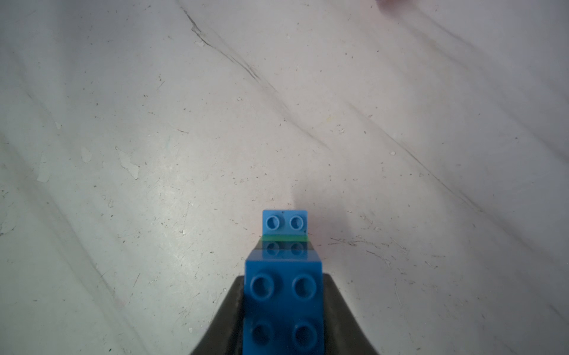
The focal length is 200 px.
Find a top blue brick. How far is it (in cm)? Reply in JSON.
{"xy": [283, 222], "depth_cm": 12.7}
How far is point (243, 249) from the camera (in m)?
0.191
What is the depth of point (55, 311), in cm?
19.1
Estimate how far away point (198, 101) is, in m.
0.207
